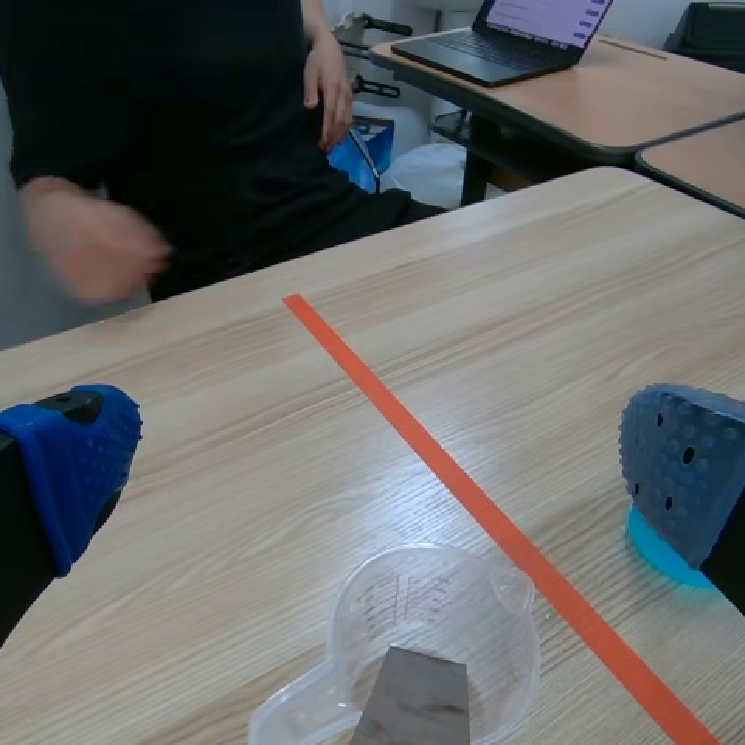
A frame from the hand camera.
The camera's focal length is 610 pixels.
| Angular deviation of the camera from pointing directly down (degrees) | 49° |
